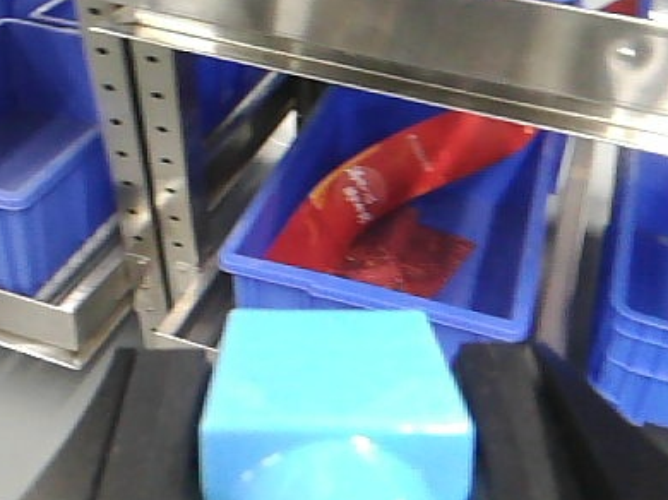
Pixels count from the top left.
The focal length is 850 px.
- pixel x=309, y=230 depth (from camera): 109.5cm
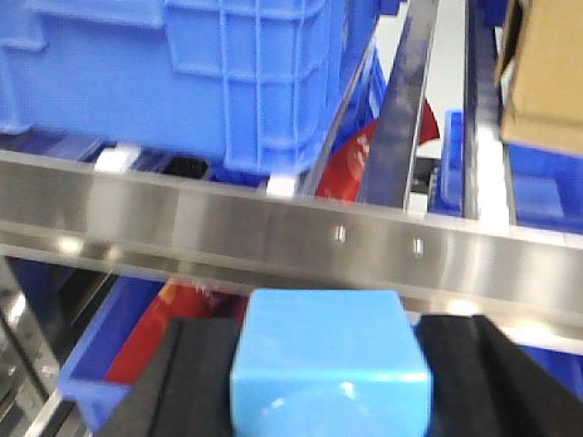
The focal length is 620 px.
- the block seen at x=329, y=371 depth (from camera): 9.4cm
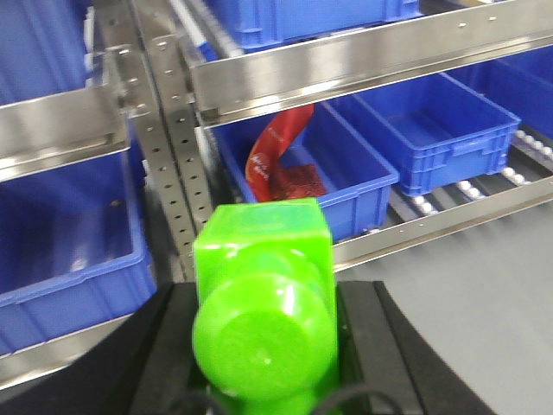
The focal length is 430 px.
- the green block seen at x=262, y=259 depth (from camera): 9.5cm
